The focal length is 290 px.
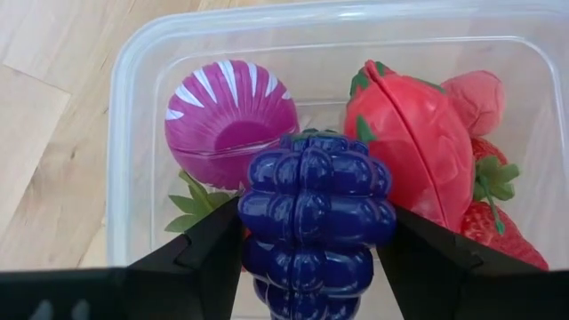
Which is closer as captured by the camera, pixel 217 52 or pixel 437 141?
pixel 437 141

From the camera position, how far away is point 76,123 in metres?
0.160

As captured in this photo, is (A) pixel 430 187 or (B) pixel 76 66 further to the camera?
(B) pixel 76 66

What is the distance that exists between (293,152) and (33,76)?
17.4 cm

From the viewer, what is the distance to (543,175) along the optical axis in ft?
0.464

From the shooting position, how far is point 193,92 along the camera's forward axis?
0.106 metres

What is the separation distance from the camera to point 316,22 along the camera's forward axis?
0.156 meters

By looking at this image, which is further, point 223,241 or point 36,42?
point 36,42

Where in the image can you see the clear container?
(133, 107)

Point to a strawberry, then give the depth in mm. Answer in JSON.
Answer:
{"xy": [507, 236], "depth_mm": 112}

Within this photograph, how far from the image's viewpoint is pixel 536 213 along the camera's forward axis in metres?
0.140

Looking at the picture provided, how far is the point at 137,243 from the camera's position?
0.152 metres

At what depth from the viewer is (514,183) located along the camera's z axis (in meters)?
0.142

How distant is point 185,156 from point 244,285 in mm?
75

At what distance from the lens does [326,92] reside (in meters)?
0.152

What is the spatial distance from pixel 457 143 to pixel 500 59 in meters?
0.081

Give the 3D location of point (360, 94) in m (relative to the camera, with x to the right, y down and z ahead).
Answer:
(0.029, -0.027, 0.114)

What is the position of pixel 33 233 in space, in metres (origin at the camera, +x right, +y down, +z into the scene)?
(-0.139, 0.039, 0.156)

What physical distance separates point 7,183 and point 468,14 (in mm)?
268
